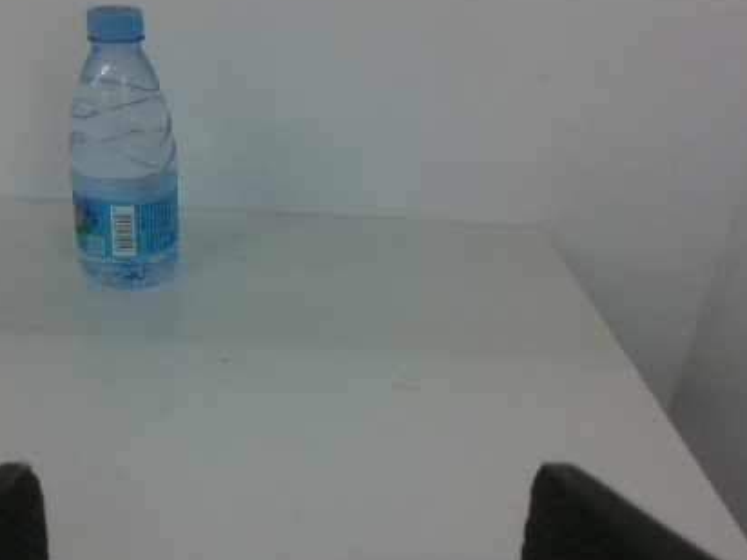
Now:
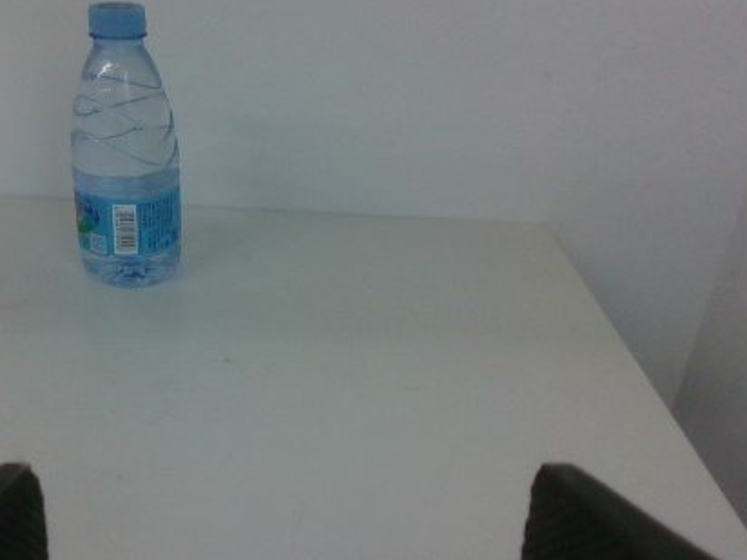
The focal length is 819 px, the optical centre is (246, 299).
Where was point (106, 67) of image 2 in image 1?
[104, 70]
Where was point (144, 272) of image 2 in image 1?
[141, 274]
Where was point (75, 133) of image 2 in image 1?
[73, 135]
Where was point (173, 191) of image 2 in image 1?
[170, 192]
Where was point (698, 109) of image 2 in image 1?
[694, 112]
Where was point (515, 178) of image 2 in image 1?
[512, 180]
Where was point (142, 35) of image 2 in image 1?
[140, 38]
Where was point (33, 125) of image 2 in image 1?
[31, 128]
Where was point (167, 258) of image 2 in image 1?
[165, 259]
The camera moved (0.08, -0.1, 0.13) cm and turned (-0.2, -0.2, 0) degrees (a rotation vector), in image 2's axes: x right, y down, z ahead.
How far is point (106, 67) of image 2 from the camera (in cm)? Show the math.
Same point in image 1: (104, 70)
Lens distortion: small
With the camera's turn undone = (104, 70) rotated by (0.2, 0.2, 0) degrees = (107, 67)
Parallax in x = 107 - 106 = 1 px, too small to triangulate
Depth: about 46.7 cm
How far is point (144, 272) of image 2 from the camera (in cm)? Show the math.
Same point in image 1: (141, 274)
Lens distortion: small
With the camera's turn undone = (141, 274) rotated by (0.2, 0.2, 0) degrees = (144, 271)
Parallax in y = 271 - 272 = -1 px, too small to triangulate
Depth: about 52.5 cm
